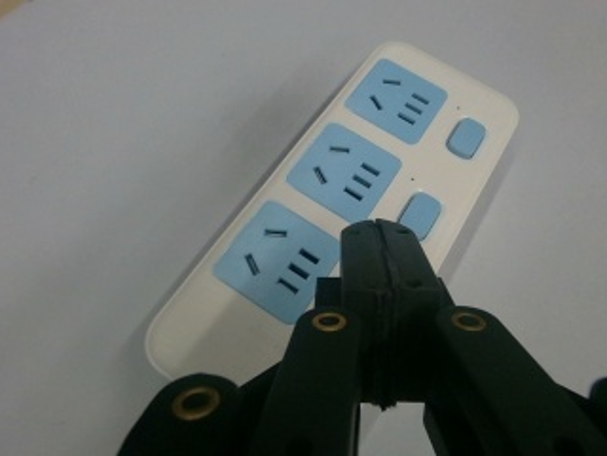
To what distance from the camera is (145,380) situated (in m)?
0.156

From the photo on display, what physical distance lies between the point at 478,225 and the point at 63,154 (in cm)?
19.0

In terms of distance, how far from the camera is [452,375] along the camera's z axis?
6.4 centimetres

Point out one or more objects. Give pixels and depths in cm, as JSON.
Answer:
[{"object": "power strip", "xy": [342, 179], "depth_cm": 15.5}]

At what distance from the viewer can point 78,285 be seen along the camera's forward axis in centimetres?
16.9

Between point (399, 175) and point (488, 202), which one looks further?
point (488, 202)

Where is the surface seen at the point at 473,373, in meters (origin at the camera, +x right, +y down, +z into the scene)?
(0.025, 0.021, 0.058)

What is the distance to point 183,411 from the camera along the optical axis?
0.056m

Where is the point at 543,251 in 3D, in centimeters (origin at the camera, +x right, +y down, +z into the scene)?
(10.8, 1.1, 17.7)

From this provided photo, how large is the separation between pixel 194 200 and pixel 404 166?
0.300 ft

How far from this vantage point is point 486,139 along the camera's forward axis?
164 mm

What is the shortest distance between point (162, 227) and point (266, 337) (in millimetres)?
75

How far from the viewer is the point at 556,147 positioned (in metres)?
0.199

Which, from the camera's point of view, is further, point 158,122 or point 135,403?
point 158,122

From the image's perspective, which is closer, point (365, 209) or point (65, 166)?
point (365, 209)

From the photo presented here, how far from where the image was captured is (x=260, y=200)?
152 mm

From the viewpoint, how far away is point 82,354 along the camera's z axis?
16.0 centimetres

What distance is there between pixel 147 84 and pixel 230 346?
0.142 meters
